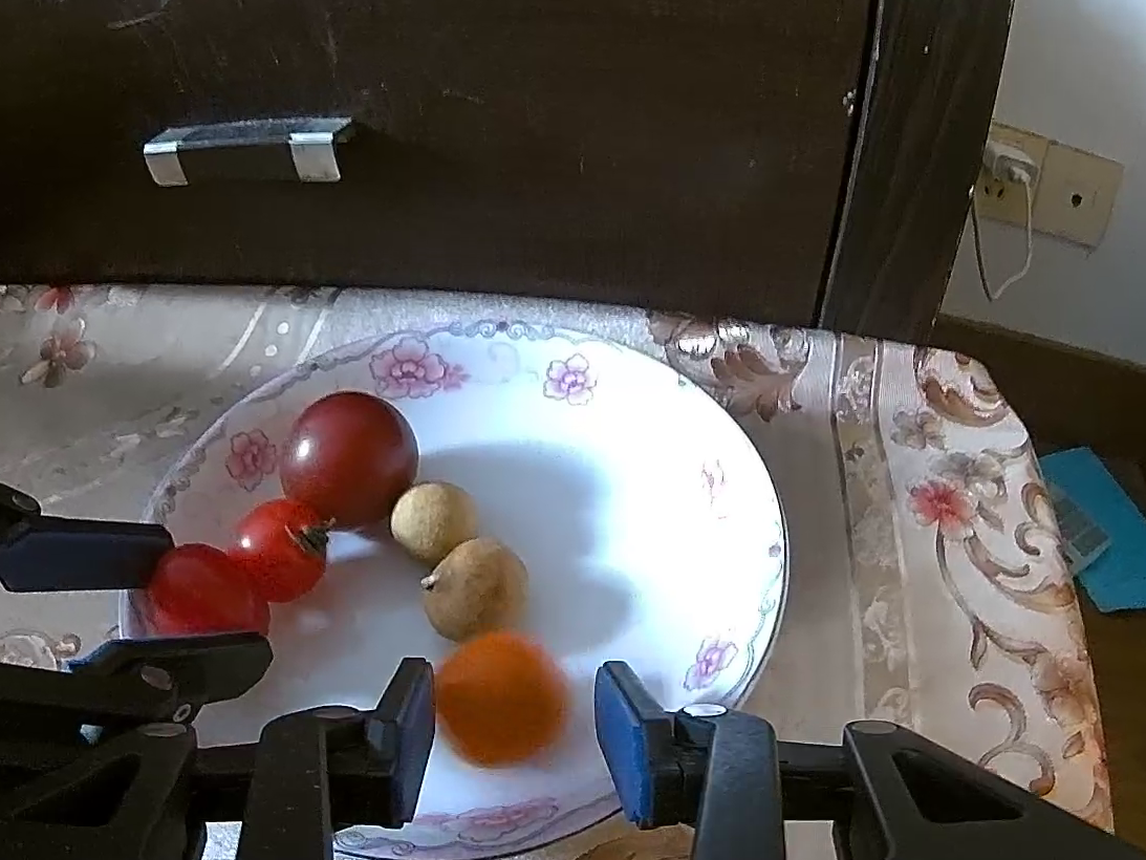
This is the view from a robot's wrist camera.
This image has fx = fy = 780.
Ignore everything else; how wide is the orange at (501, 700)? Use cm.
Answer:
Roughly 2.4 cm.
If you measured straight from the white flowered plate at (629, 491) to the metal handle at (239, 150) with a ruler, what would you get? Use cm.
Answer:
Roughly 19.3 cm.
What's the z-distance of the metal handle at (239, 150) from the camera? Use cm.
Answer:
Roughly 26.5 cm.
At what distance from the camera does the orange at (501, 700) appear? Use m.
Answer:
Roughly 0.135 m.
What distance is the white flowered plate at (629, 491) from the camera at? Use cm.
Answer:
Roughly 23.6 cm.
